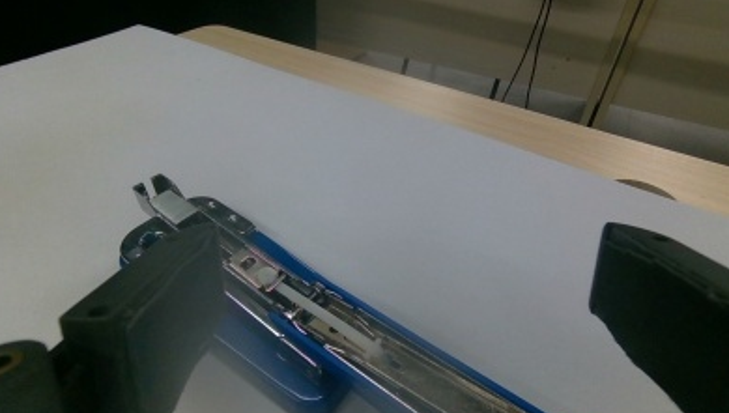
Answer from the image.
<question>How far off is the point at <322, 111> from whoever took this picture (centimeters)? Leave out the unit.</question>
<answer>32.5</answer>
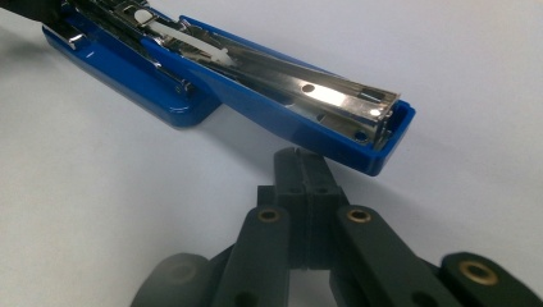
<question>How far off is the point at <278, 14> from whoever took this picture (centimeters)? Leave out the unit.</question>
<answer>18.5</answer>
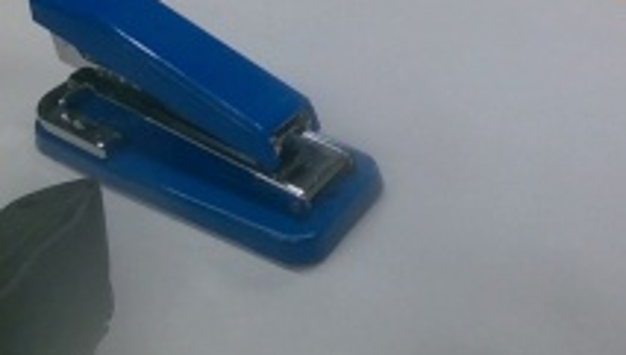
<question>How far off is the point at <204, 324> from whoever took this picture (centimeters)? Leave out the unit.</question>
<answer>18.3</answer>
